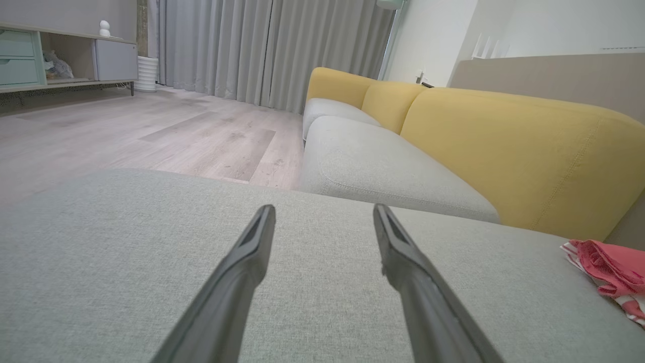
Seen from the camera, the surface at column 53, row 291 lies at a depth of 17.4 centimeters.
The surface at column 446, row 202 lies at a distance from the surface at column 184, row 143 of about 150.7 centimeters.
The range offset of the surface at column 69, row 148 beyond the surface at column 446, row 202 is 48.0 centimeters.
Checking the surface at column 57, row 267 against the surface at column 103, row 329, the one with less depth is the surface at column 103, row 329.
